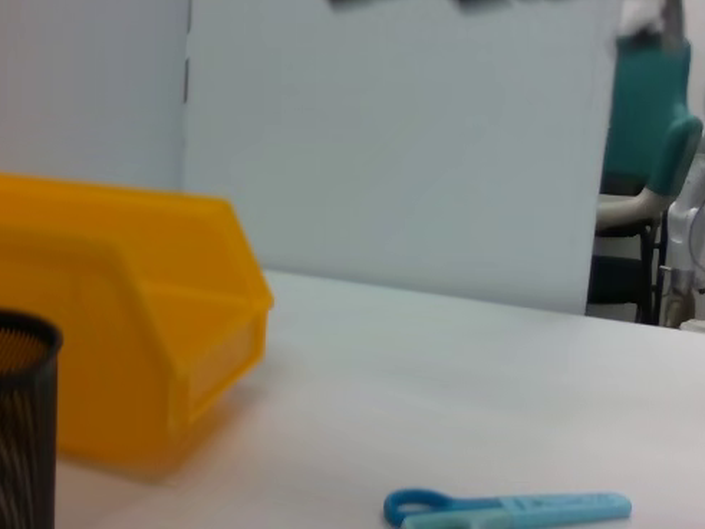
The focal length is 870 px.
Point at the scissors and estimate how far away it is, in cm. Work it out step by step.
Pixel: (514, 506)
Endpoints: (384, 508), (631, 508)
Size in pixels = 631 - 384 = 247 px
Real size ≈ 12.2 cm
Depth = focal length · real size / size in pixels = 870 · 12.2 / 247 = 43.0 cm
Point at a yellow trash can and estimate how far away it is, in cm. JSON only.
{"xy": [98, 315], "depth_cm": 43.1}
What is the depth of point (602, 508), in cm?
42.4
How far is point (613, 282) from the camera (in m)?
2.119
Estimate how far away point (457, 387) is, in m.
0.587
